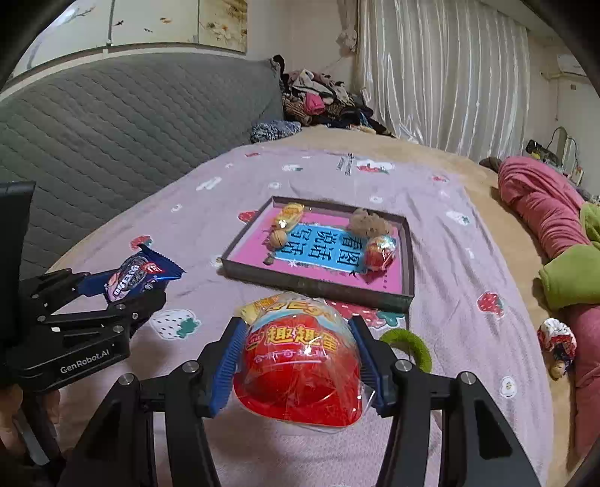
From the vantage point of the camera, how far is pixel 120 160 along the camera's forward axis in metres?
0.525

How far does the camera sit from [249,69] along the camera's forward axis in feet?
3.489

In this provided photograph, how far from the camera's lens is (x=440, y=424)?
16.9cm

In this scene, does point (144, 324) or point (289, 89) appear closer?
point (144, 324)

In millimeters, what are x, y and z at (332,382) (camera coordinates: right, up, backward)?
(12, -43, -74)

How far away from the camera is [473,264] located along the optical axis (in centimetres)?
36.8

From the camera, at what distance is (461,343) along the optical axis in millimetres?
245

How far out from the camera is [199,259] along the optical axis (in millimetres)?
395

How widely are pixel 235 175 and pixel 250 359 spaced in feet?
2.303

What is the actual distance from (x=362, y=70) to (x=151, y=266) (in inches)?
106.68

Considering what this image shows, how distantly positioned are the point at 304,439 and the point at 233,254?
31.2cm

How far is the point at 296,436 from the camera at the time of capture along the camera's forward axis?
0.180 meters

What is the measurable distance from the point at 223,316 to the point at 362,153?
0.939m

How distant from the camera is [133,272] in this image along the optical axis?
162mm

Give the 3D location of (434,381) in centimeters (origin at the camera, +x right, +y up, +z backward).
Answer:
(5.0, -4.4, -6.5)

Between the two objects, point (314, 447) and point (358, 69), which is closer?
point (314, 447)

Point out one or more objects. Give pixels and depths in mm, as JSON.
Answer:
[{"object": "red egg toy", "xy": [300, 378], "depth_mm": 74}]

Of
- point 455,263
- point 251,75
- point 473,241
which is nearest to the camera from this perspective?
point 455,263
